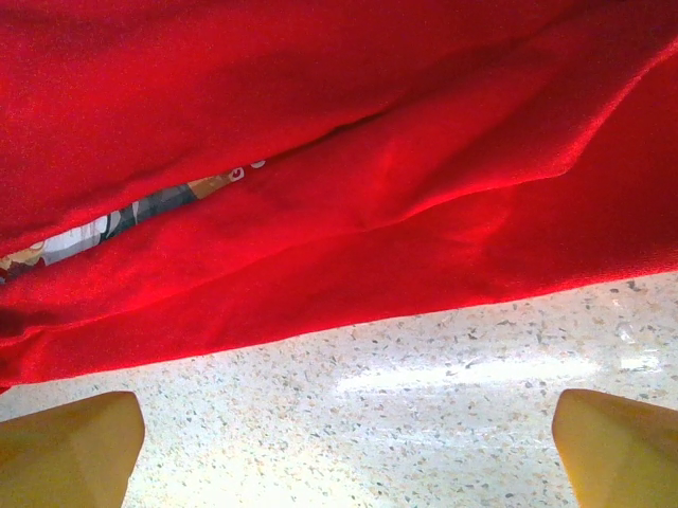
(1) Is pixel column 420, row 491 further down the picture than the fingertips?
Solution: Yes.
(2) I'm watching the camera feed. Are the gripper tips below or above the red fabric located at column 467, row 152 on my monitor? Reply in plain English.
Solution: The gripper tips appear below the red fabric located at column 467, row 152 in the camera image.
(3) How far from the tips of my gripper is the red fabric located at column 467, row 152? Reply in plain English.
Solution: Straight-line range from the fingertips to the red fabric located at column 467, row 152: 8.3 centimeters.
